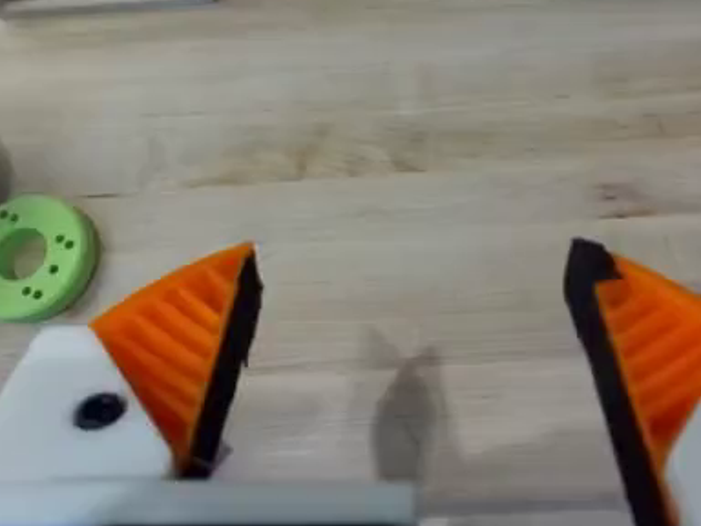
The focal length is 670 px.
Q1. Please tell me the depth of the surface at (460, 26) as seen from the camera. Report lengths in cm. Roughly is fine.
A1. 50

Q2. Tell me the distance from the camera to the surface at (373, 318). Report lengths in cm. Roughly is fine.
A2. 44

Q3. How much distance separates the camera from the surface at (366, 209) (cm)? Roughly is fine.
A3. 47

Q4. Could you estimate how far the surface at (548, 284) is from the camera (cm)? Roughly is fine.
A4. 43

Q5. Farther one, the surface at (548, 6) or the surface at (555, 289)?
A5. surface at (548, 6)

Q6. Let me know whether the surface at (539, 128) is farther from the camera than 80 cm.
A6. No

